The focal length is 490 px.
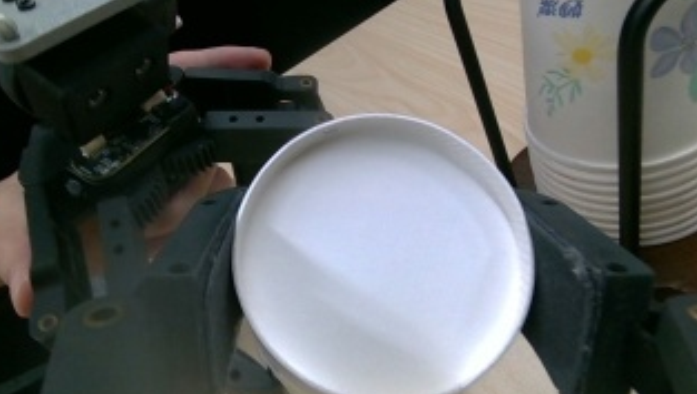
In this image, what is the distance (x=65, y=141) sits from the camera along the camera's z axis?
0.542ft

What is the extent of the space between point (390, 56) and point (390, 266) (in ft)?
1.208

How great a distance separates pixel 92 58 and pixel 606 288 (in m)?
0.140

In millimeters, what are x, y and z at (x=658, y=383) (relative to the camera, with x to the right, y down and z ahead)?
(43, 26, 69)

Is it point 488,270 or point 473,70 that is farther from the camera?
point 473,70

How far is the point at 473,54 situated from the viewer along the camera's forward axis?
19.7 cm

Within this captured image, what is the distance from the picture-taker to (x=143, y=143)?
6.43 inches

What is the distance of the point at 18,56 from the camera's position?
11.6 cm

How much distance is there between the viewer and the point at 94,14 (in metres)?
0.124

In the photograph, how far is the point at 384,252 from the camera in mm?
84

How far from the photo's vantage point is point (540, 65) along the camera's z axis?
17.0 centimetres

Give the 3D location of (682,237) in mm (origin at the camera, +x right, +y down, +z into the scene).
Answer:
(131, 16, 193)

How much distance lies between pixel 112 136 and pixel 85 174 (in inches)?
0.64

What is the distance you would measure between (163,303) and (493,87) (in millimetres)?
307

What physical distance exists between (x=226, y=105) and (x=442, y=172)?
127 millimetres

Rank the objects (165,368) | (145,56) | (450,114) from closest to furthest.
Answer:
(165,368) < (145,56) < (450,114)

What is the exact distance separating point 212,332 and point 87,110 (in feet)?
0.342

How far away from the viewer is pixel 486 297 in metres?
0.082

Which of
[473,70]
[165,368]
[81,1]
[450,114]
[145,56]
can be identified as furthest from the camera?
[450,114]

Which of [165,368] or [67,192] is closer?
[165,368]

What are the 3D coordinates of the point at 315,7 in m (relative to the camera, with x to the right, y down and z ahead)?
(-0.052, -0.291, 0.738)

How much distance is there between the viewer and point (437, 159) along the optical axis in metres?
0.090
